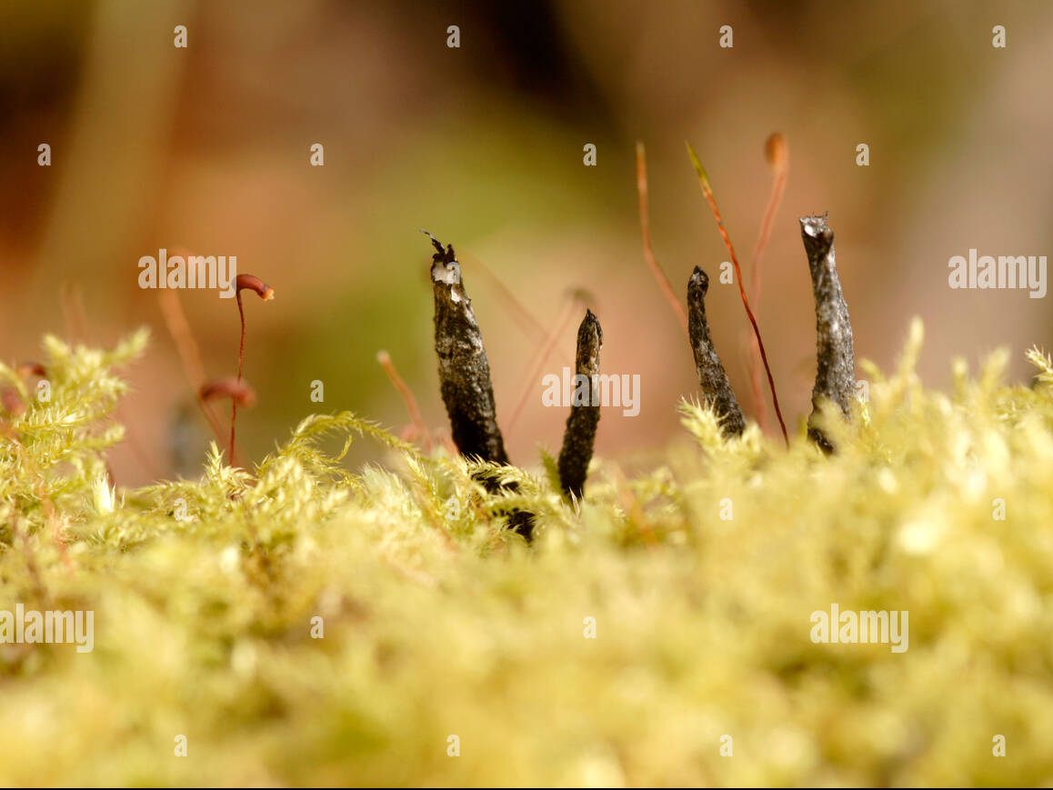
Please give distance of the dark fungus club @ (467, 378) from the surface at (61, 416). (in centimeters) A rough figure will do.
3 cm
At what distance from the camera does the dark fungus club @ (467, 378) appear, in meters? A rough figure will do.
0.07 m
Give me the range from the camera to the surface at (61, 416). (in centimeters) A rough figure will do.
7 cm
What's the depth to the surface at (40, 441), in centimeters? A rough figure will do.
7 cm
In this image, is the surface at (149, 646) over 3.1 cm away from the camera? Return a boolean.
true
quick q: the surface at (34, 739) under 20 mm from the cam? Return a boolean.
false
